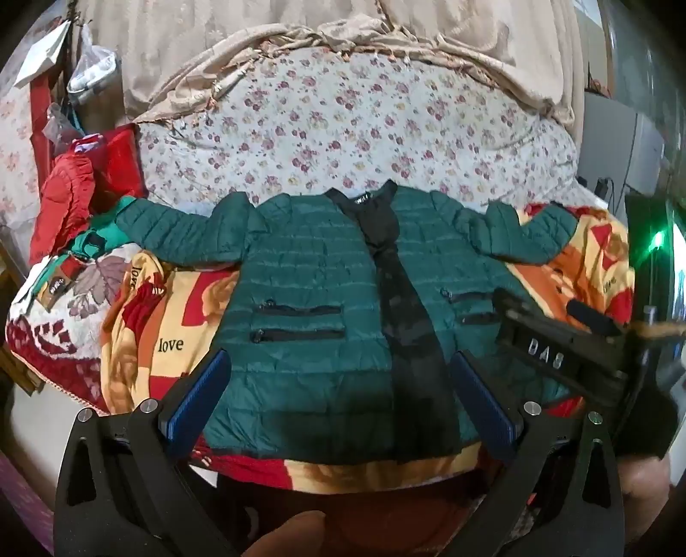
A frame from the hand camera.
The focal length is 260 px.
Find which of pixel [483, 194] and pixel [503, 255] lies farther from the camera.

pixel [483, 194]

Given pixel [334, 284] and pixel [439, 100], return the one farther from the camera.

pixel [439, 100]

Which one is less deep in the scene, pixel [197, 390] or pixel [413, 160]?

pixel [197, 390]

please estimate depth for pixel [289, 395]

~24.4 centimetres

